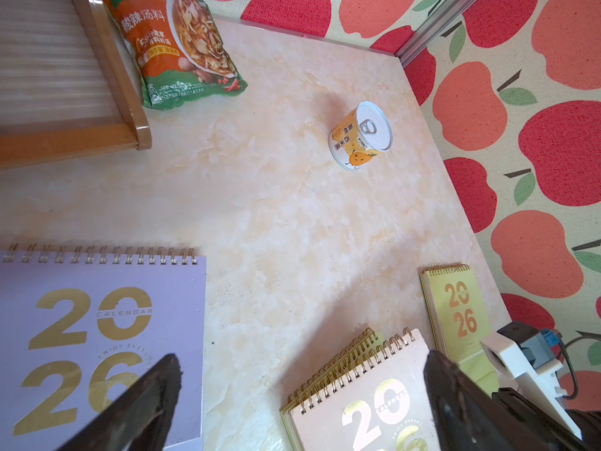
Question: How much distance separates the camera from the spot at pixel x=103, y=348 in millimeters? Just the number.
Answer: 185

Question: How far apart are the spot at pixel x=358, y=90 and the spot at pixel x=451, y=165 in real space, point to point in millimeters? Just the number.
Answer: 333

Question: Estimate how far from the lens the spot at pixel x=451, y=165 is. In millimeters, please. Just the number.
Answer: 642

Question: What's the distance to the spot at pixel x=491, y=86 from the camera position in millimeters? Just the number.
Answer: 542

